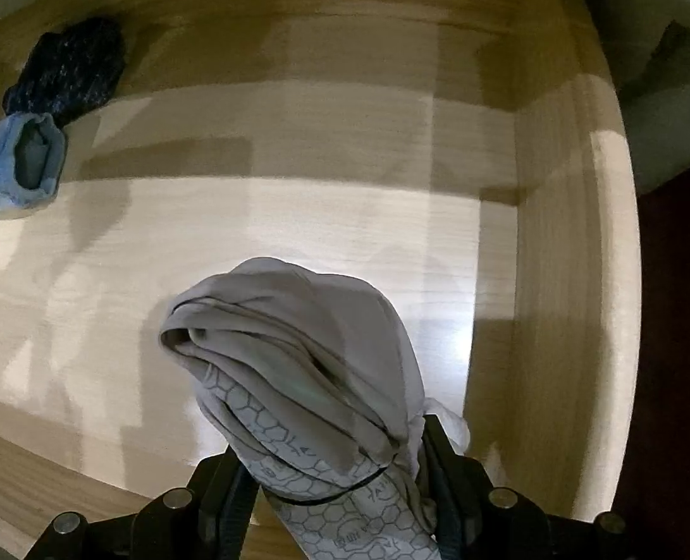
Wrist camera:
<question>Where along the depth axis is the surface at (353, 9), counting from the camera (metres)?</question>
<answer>It's about 0.18 metres away.</answer>
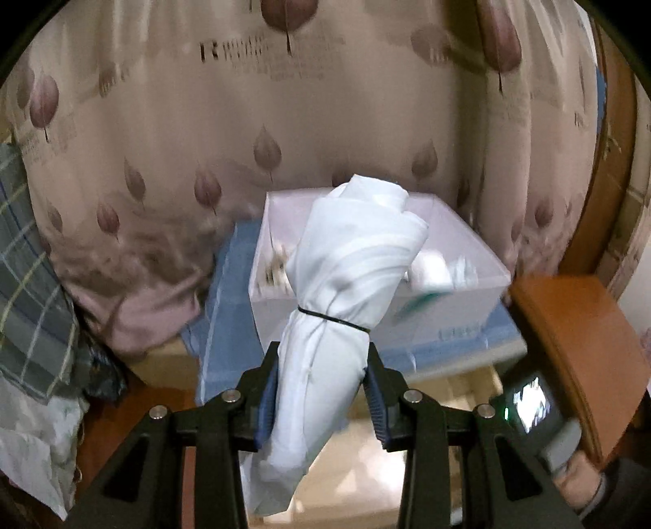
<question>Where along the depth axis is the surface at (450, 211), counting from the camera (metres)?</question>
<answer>It's about 0.36 metres away.</answer>
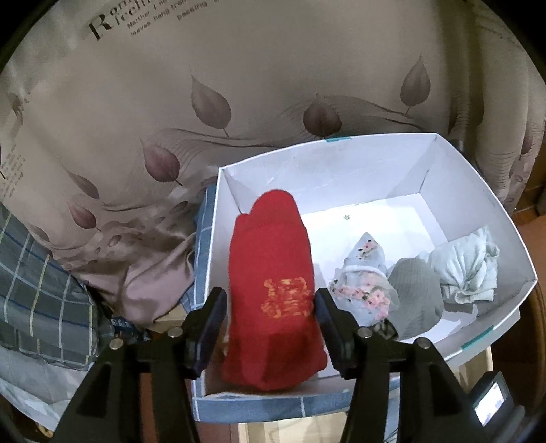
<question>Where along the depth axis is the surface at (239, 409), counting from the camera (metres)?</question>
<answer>It's about 0.17 metres away.</answer>
